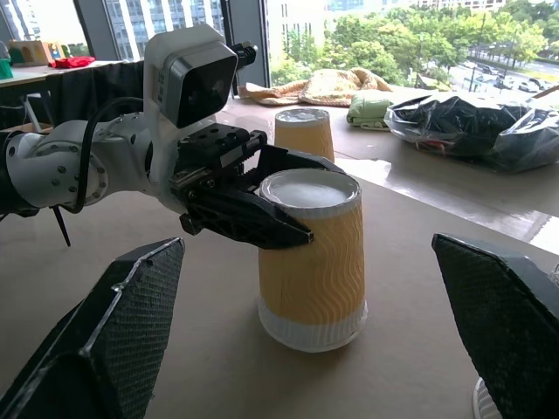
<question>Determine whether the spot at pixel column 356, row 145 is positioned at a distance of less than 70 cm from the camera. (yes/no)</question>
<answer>Yes.</answer>
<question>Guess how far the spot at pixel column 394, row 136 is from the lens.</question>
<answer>50.5 cm.</answer>
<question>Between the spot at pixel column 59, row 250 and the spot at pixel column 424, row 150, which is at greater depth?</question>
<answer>The spot at pixel column 424, row 150.</answer>
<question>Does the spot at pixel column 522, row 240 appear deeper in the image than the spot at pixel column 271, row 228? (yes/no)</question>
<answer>Yes.</answer>
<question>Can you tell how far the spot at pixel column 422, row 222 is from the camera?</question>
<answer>30.1 cm.</answer>
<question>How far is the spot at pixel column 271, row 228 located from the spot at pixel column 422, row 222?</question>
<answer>18.2 cm.</answer>
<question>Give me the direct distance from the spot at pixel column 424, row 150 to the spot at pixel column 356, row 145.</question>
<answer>9.2 cm.</answer>
